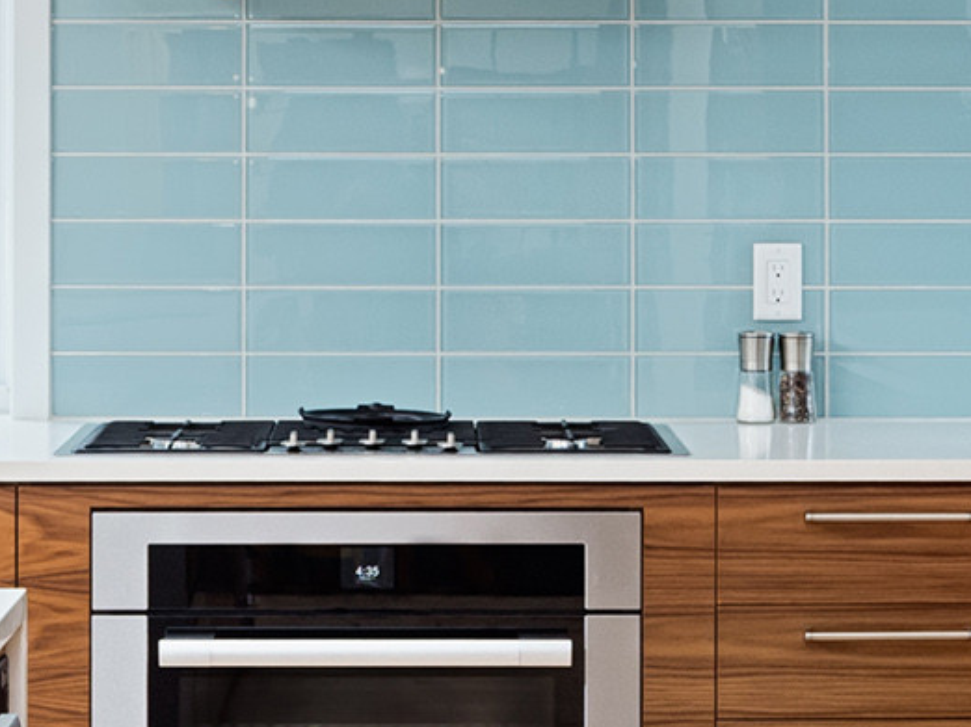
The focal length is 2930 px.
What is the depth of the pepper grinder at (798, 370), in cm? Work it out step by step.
Edges: (795, 327), (795, 424)
Actual span ~ 14.4 cm
Span in pixels = 424 - 327 = 97 px
Distance = focal length * actual span / span in pixels = 2930 * 14.4 / 97 = 435.0 cm
